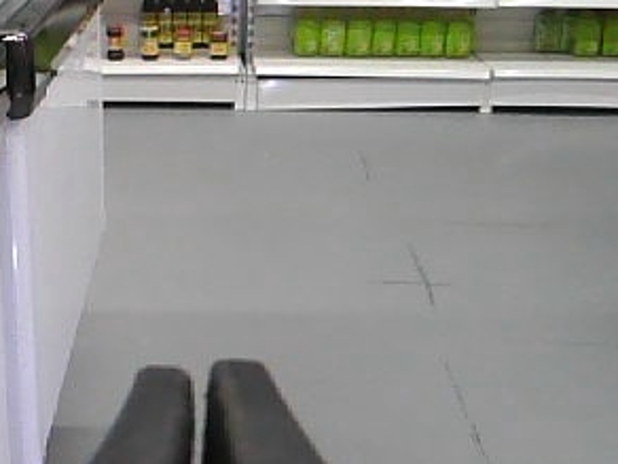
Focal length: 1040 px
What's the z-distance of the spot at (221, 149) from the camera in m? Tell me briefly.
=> About 3.49 meters from the camera.
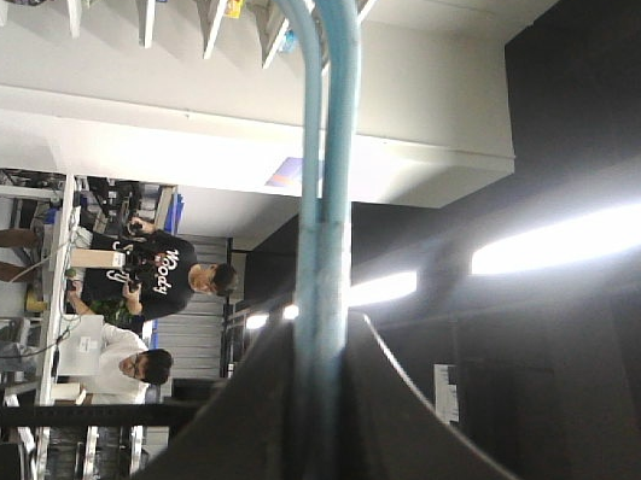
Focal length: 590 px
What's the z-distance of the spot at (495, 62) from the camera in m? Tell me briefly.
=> About 3.59 meters from the camera.
